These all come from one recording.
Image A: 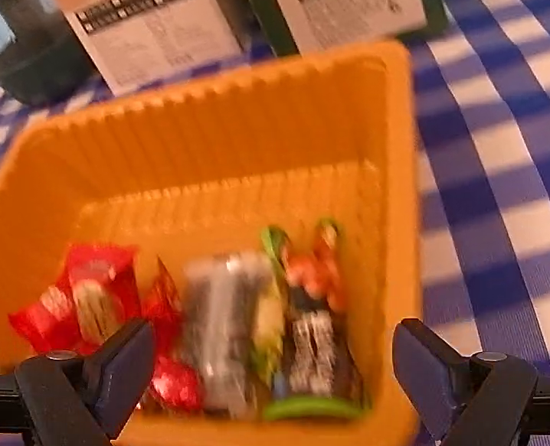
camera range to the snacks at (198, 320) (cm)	27.7
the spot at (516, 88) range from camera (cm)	32.6
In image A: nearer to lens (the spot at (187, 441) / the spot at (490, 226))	spot at (187, 441)
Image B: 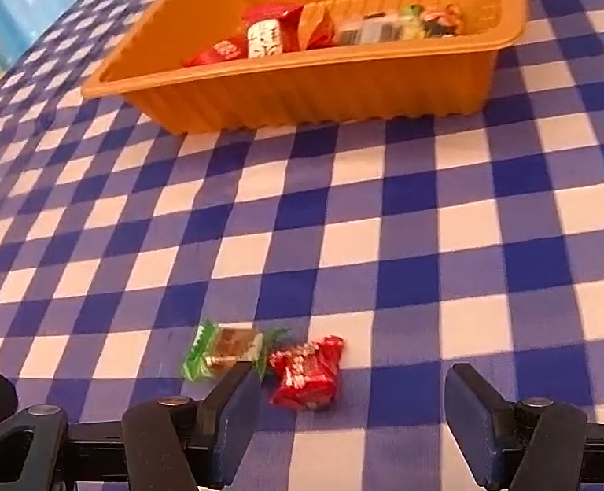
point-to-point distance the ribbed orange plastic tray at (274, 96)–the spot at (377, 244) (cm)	11.6
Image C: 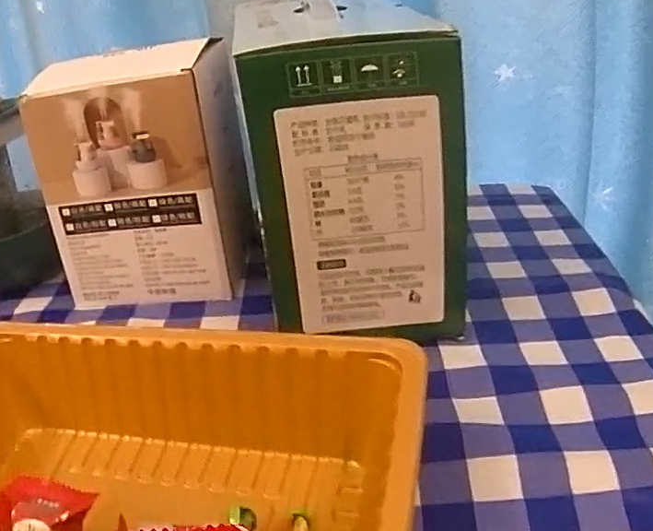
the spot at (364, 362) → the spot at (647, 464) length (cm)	17.5
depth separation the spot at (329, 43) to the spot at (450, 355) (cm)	8.1
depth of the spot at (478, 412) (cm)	39.6
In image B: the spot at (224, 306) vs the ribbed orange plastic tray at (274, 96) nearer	spot at (224, 306)
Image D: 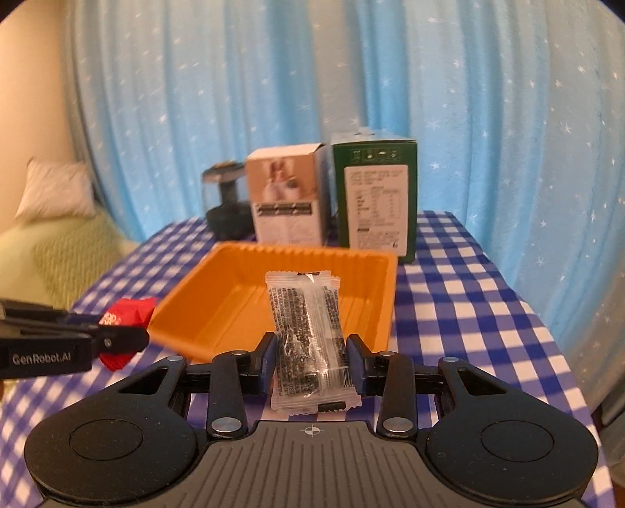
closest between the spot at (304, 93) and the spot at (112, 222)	spot at (304, 93)
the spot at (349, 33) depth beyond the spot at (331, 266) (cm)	10.0
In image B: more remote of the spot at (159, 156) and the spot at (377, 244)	spot at (159, 156)
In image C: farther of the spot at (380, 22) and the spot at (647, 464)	spot at (380, 22)
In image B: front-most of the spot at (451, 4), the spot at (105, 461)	spot at (105, 461)
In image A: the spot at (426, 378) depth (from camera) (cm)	10.5
